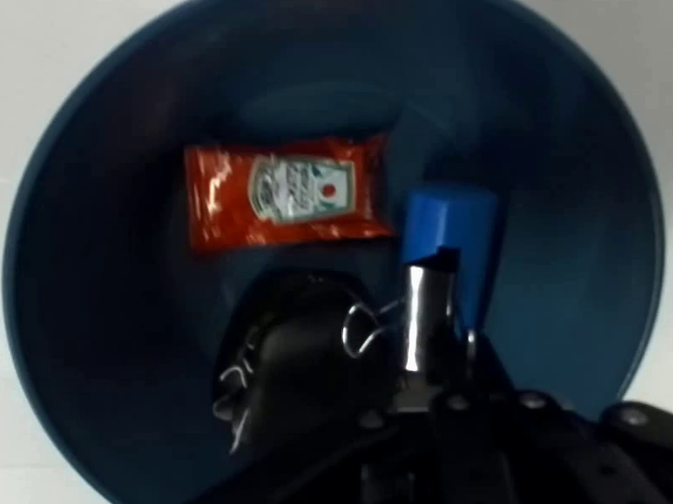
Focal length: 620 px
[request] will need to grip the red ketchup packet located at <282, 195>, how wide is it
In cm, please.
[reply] About 3.1 cm
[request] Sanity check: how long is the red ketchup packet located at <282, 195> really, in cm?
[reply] About 5.9 cm
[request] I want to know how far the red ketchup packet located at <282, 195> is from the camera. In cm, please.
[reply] About 19.2 cm
